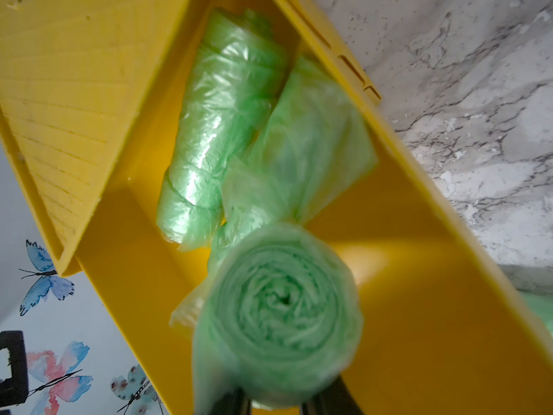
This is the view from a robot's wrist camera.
- Nearer to camera: the surface at [139, 396], or the surface at [137, 122]?
= surface at [137, 122]
- how far is the surface at [86, 94] from the surface at [446, 118] in real life
Measure in cm. Leave out the unit.
= 25.6
- From the surface at [137, 122], how far is the surface at [131, 252]? Measure in cm. Leave out the unit.
= 13.2
